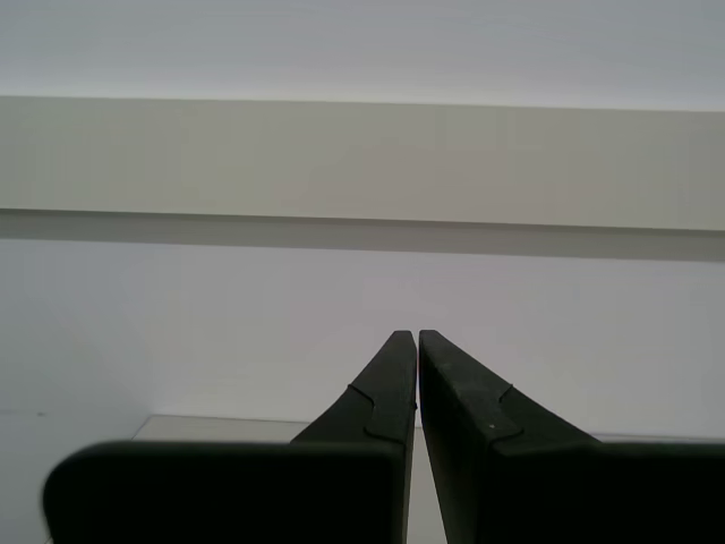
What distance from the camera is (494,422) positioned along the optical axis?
6.2cm

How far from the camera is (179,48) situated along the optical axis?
43.2 cm

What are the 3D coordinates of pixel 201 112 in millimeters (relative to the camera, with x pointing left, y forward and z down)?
(157, 414, -153)

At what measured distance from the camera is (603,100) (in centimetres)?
45.0

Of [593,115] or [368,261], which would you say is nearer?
[593,115]

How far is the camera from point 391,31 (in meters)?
0.431

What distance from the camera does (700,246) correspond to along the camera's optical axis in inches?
19.66

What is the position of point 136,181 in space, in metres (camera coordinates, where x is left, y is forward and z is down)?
(0.229, 0.435, -0.093)

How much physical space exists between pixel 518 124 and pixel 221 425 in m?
0.481

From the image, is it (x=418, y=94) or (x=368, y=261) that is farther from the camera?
(x=368, y=261)

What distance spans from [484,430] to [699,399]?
655mm

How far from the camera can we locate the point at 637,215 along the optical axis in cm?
45.5

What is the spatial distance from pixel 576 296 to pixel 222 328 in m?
0.413

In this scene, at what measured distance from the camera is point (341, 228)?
48.9 centimetres

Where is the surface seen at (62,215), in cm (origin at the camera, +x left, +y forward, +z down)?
(33.0, 47.6, -6.5)

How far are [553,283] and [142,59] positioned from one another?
49.3 cm

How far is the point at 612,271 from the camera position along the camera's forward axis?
0.508 m

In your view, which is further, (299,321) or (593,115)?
(299,321)

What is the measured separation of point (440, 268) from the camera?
504 mm

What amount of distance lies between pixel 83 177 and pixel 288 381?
12.14 inches

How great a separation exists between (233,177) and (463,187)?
22.6 cm

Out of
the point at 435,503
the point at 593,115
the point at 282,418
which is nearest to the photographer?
the point at 593,115

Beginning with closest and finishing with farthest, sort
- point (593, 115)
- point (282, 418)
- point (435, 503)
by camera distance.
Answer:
point (593, 115), point (435, 503), point (282, 418)
